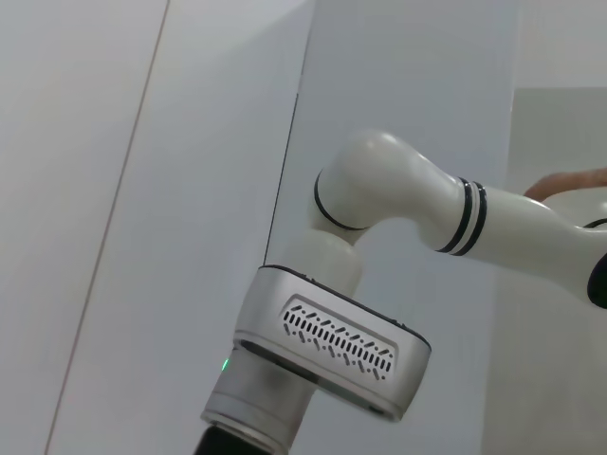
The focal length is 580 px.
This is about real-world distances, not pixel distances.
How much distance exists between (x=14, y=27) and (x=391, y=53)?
2.428 ft

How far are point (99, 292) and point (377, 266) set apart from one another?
1.591 ft

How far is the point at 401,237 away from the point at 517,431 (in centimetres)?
96.2

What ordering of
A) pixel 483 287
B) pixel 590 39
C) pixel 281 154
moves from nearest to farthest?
pixel 483 287 → pixel 281 154 → pixel 590 39

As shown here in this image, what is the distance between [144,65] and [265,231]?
403 mm

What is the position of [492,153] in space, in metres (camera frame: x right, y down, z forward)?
(0.337, -0.134, 1.002)

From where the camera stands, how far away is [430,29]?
3.658 ft

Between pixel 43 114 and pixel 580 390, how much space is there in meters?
1.587

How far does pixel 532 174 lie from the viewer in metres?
1.904

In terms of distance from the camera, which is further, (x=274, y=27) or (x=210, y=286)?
(x=274, y=27)

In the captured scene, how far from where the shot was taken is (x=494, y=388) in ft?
5.561

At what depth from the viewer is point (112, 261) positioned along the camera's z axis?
0.686 m

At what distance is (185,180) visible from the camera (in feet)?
2.675

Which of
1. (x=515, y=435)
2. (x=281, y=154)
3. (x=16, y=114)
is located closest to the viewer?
(x=16, y=114)

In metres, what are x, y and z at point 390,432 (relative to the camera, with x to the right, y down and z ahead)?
(0.142, 0.310, 0.890)

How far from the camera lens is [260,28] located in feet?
3.268

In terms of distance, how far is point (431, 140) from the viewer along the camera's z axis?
1.039 metres

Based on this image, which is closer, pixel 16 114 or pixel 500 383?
pixel 16 114

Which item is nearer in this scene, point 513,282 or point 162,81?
point 162,81

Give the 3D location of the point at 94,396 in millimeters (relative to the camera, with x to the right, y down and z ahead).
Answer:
(-232, 191, 667)

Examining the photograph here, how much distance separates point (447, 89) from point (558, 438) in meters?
1.094

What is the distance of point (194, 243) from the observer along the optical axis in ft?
2.768

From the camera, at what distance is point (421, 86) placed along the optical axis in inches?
42.51
